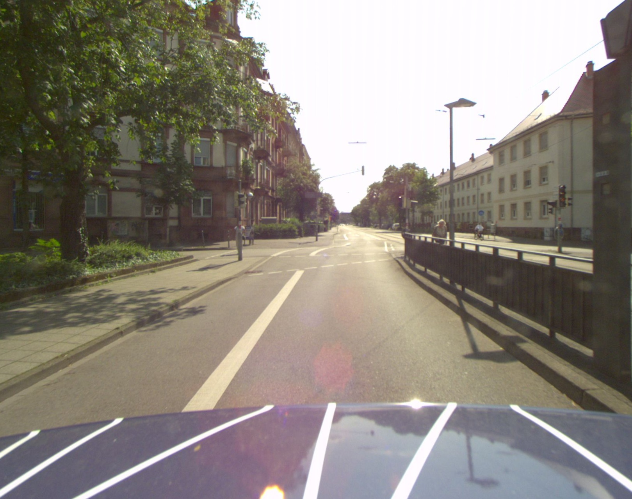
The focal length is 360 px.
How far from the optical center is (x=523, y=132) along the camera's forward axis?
32.3 m

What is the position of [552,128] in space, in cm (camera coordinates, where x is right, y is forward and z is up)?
(2006, 2855, 1022)

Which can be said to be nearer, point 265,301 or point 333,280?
point 265,301

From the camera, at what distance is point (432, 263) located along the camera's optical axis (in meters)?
8.84

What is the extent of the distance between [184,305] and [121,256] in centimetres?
420

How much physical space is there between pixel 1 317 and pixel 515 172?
39.6 metres

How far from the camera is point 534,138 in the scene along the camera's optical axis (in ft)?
103

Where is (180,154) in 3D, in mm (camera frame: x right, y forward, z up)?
(-7993, 21120, 5632)

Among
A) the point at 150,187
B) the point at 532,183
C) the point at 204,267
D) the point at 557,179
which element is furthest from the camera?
the point at 532,183

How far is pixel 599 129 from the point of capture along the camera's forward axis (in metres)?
2.88

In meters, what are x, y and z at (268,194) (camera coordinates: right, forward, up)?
(-4.69, 35.40, 5.52)

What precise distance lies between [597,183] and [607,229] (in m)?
0.40

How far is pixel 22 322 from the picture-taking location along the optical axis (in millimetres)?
5930

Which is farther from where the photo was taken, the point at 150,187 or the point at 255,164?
the point at 255,164

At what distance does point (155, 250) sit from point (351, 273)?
43.6ft

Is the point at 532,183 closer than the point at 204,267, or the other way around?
the point at 204,267

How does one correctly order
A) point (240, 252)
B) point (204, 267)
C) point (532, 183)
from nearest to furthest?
point (204, 267) → point (240, 252) → point (532, 183)

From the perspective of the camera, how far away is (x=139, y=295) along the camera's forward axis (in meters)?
8.23

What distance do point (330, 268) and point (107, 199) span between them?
1776 centimetres

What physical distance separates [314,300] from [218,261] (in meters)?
8.18

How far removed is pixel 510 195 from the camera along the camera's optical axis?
3631 centimetres

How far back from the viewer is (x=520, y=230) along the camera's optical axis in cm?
3458

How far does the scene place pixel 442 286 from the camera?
26.5 ft
